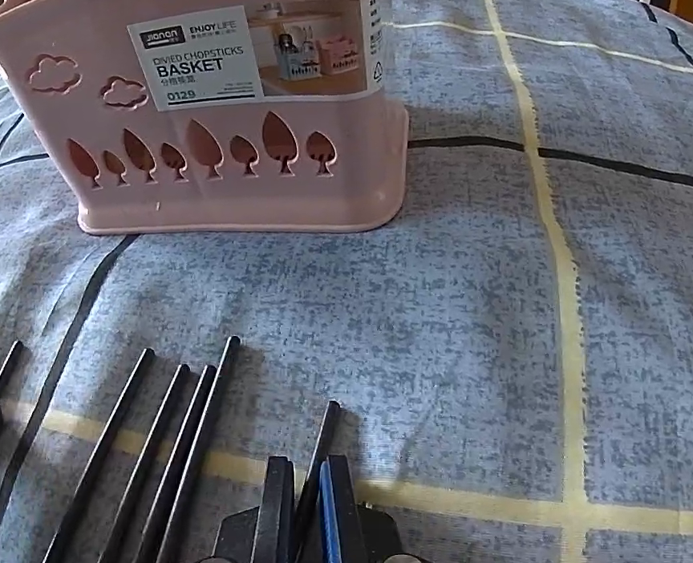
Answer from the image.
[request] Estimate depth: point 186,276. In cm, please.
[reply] Approximately 17.2 cm.
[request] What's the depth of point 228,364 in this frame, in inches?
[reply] Approximately 5.8 in.
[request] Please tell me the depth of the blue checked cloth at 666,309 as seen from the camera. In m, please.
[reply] Approximately 0.142 m.
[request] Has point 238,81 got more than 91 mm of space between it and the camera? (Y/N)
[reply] Y.
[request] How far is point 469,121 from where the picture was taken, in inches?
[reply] Approximately 8.7 in.
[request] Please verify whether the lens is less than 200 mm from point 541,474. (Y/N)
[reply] Y.
